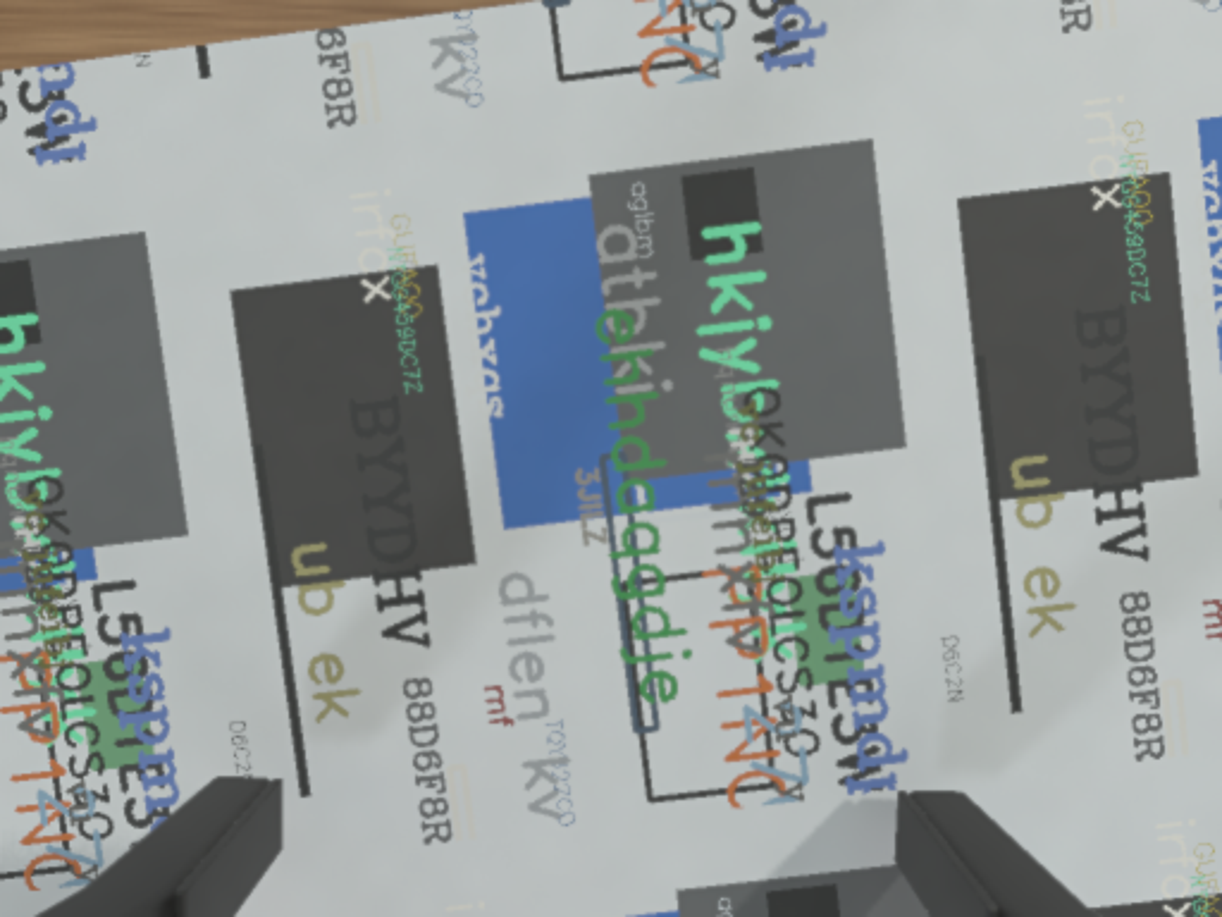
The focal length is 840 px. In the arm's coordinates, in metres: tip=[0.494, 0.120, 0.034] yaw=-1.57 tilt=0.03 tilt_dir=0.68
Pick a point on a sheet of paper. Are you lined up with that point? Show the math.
Sheet of paper: pixel (621, 452)
Going straight down, the gripper lands at: (592, 792)
Gap right in the image ≈ 0.003 m
Gap up in the image ≈ 0.052 m
Image right, in the arm's axes = (cos(yaw), sin(yaw)) = (cos(-1.57), sin(-1.57)) = (0.001, -1.000)
Image up, in the arm's axes = (-sin(yaw), cos(yaw)) = (1.000, 0.001)
Move = gap right × image right + gap up × image up = 0.003 × (0.001, -1.000) + 0.052 × (1.000, 0.001) = (0.052, -0.003) m
Target = tip + move = (0.494, 0.120) + (0.052, -0.003) = (0.546, 0.117) m
Distance to move = √(0.052² + (-0.003)²) = 0.052 m
Lined up (within 0.02 m)? 0.052 ≥ 0.02, so no
